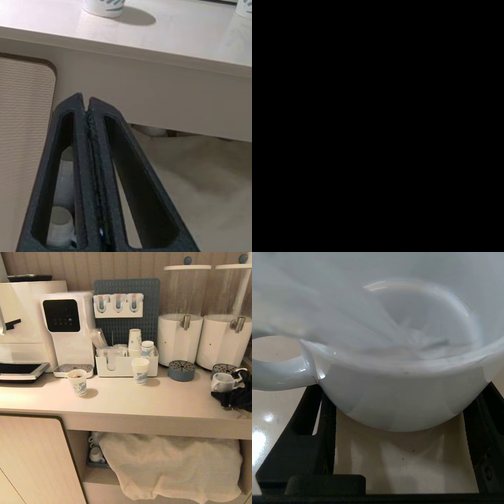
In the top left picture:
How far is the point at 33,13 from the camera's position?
21.82 inches

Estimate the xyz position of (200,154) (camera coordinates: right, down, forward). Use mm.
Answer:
(134, 54, 893)

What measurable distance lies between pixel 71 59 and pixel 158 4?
218mm

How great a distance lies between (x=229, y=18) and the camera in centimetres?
71.1

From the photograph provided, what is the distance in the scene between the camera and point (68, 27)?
0.54 m

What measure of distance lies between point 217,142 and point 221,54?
363 mm

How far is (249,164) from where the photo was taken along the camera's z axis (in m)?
0.89

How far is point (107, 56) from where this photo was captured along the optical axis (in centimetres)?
53.9

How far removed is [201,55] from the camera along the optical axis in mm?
556

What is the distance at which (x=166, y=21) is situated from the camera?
638 millimetres

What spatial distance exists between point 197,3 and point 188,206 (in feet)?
1.14

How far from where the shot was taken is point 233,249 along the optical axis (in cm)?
86.1

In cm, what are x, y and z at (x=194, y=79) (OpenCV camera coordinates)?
(7.7, -5.5, 56.3)

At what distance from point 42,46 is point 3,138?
0.13 m

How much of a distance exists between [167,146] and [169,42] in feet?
1.17

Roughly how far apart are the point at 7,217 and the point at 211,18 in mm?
413

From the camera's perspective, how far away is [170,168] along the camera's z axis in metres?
0.87

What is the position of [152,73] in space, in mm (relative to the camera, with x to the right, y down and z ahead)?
(28, -62, 554)
